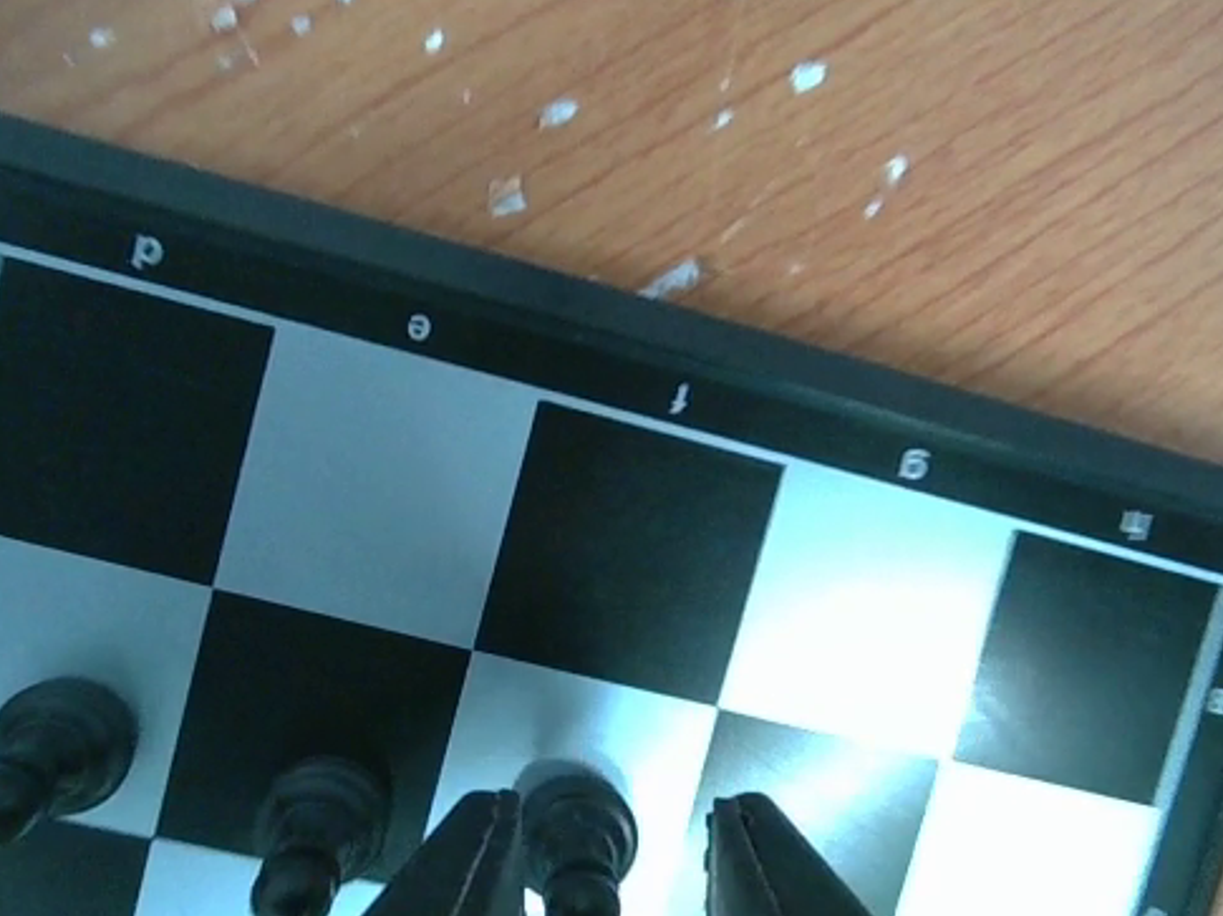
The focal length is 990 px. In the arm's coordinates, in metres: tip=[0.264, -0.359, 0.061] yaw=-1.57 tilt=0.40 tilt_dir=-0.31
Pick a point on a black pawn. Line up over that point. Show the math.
Black pawn: pixel (61, 743)
Spot straight below the gripper: (590, 766)
Error right in the image ~ -0.058 m
Error up in the image ~ 0.008 m
Image right, in the arm's axes = (cos(yaw), sin(yaw)) = (cos(-1.57), sin(-1.57)) = (0.001, -1.000)
Image up, in the arm's axes = (-sin(yaw), cos(yaw)) = (1.000, 0.001)
Move = error right * image right + error up * image up = -0.058 * (0.001, -1.000) + 0.008 * (1.000, 0.001) = (0.008, 0.058) m
New position = tip + move = (0.264, -0.359) + (0.008, 0.058) = (0.272, -0.301) m
Distance to move = sqrt(0.008**2 + 0.058**2) = 0.059 m
Lined up already (within 0.02 m)? 0.059 >= 0.02, so no
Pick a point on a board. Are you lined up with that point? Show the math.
Board: pixel (429, 505)
Spot straight below the gripper: (590, 766)
Error right in the image ~ -0.019 m
Error up in the image ~ 0.033 m
Image right, in the arm's axes = (cos(yaw), sin(yaw)) = (cos(-1.57), sin(-1.57)) = (0.001, -1.000)
Image up, in the arm's axes = (-sin(yaw), cos(yaw)) = (1.000, 0.001)
Move = error right * image right + error up * image up = -0.019 * (0.001, -1.000) + 0.033 * (1.000, 0.001) = (0.033, 0.019) m
New position = tip + move = (0.264, -0.359) + (0.033, 0.019) = (0.297, -0.340) m
Distance to move = sqrt(0.033**2 + 0.019**2) = 0.038 m
Lined up (within 0.02 m)? 0.038 >= 0.02, so no
